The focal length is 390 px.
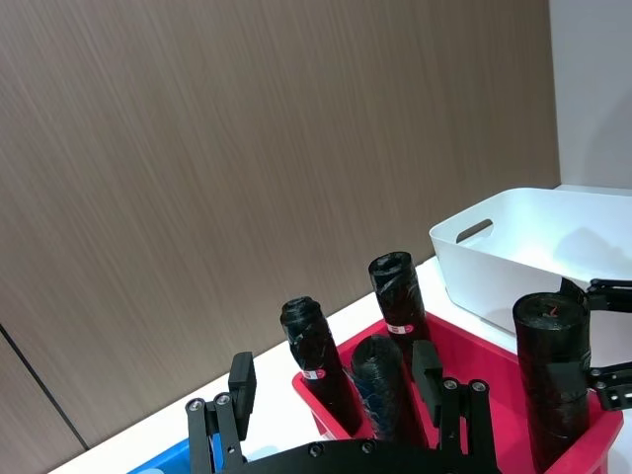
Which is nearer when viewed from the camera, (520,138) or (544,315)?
(544,315)

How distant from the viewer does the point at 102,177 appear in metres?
0.462

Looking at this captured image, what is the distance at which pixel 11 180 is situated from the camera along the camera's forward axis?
423 mm

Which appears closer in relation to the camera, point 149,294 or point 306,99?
point 149,294

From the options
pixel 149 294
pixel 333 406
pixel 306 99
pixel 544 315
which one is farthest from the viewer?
pixel 306 99

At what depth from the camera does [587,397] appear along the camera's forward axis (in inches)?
10.53

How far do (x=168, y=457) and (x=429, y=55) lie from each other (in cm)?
66.0

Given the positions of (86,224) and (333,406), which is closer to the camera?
(333,406)

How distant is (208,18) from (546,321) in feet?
1.602

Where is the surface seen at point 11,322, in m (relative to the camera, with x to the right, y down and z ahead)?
(-0.357, 0.105, 0.448)

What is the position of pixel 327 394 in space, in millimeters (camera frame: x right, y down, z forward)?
(9, 162, 386)

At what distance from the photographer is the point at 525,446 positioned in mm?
347

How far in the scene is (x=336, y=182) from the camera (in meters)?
0.607

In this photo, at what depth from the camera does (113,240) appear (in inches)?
18.90

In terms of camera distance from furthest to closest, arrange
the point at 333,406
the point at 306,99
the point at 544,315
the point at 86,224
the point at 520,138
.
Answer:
the point at 520,138 > the point at 306,99 > the point at 86,224 > the point at 333,406 > the point at 544,315

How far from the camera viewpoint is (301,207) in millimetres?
588

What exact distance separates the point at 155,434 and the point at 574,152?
36.23 inches

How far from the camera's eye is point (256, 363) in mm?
586

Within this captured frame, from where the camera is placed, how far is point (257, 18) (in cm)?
50.6

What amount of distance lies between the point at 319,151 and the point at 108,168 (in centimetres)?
28.4

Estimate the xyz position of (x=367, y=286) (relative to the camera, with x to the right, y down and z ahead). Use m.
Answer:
(0.086, 0.095, 0.674)

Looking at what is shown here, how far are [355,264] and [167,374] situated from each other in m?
0.330

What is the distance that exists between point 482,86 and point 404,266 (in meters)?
0.488
